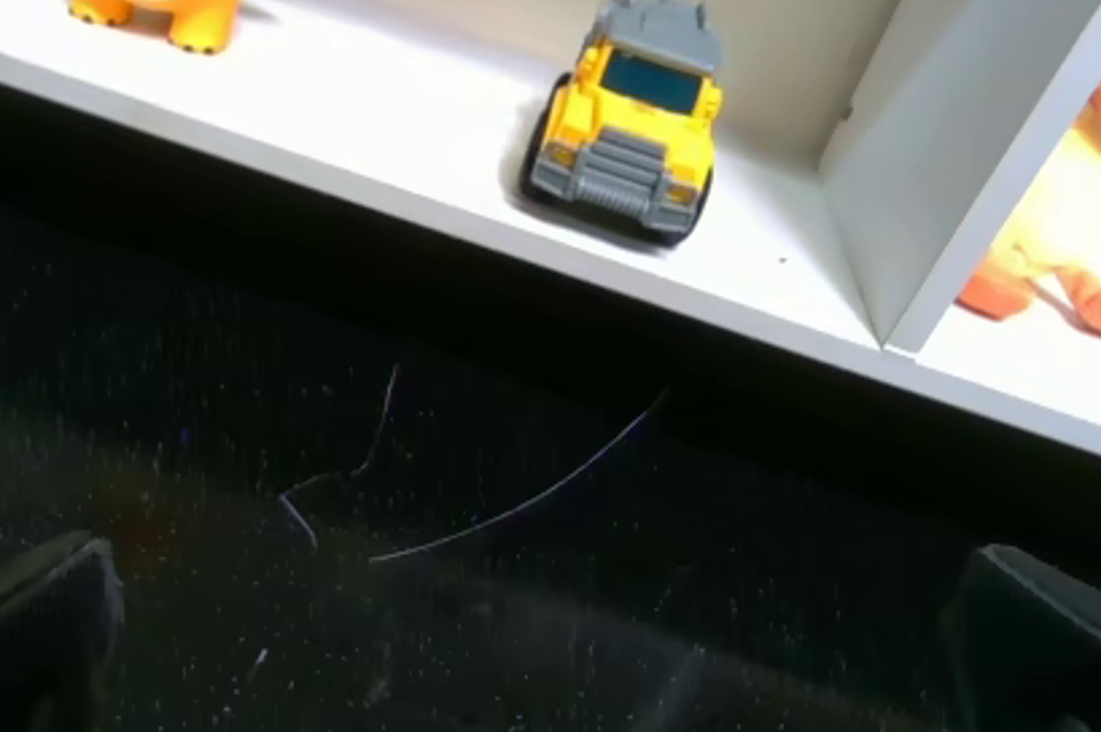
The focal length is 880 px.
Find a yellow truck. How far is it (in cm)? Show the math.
Location: (623, 152)
Edge pixels: (559, 81), (709, 132)
Span in the image = sqrt((709 - 559)^2 + (132 - 81)^2) = 158 px
True span: about 5.4 cm
Depth = focal length * true span / span in the image = 880 * 5.4 / 158 = 30.1 cm
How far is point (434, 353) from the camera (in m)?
0.384
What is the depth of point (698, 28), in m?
0.303
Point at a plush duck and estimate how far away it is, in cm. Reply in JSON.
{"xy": [1048, 240], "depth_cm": 35.2}
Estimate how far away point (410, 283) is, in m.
0.422
